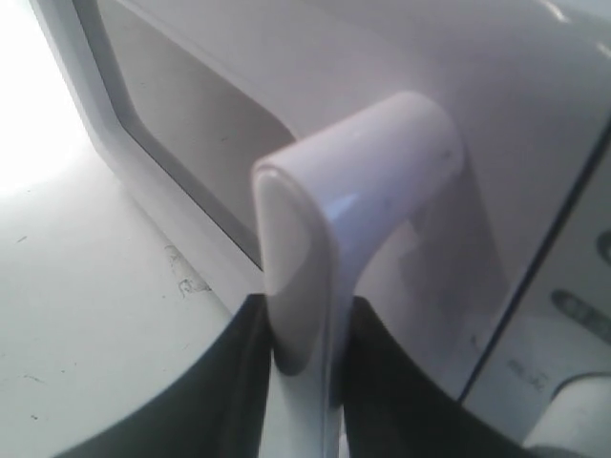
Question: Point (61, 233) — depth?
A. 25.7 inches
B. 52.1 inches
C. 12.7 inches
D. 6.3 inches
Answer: C

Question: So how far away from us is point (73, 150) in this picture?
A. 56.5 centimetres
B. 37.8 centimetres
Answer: B

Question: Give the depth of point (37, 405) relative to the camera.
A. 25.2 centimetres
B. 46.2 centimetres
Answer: A

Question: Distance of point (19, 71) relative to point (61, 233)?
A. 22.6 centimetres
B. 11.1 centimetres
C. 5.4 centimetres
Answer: A

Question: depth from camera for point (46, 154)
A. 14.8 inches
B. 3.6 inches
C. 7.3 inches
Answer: A

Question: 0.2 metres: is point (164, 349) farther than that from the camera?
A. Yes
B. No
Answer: A

